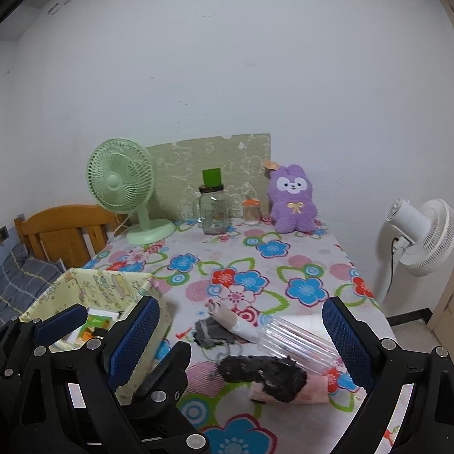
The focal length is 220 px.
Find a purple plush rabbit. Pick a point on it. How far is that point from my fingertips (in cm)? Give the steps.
Where the fingertips would meet: at (241, 298), depth ≈ 12.9 cm
Purple plush rabbit: at (289, 191), depth ≈ 60.0 cm
Forward = object depth - fingertip depth = 60.0 - 12.9 = 47.1 cm
Right of the fingertips ≈ 14.2 cm
Down from the fingertips ≈ -17.5 cm
Distance = √(forward² + right² + down²) = √(47.1² + 14.2² + (-17.5)²) = 52.2 cm
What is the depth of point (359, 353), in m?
0.07
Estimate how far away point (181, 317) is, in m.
0.34
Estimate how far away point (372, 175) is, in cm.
65.4
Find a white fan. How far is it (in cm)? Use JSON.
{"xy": [421, 244], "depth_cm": 52.2}
